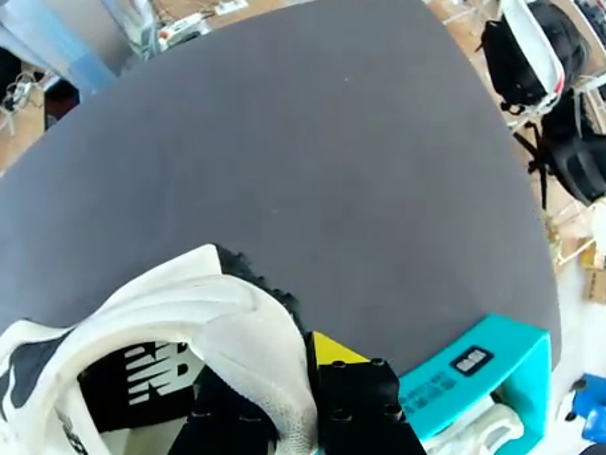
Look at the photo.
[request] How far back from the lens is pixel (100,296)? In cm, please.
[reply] ~33.5 cm
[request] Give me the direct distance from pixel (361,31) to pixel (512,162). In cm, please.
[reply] ~37.8 cm
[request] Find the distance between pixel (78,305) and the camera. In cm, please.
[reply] ~32.8 cm
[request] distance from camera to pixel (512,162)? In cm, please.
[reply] ~42.6 cm
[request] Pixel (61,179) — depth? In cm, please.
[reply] ~33.2 cm
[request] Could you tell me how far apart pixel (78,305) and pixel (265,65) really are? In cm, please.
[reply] ~48.2 cm
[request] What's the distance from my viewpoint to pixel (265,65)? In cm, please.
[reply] ~38.0 cm
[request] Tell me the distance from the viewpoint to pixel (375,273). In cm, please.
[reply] ~38.3 cm
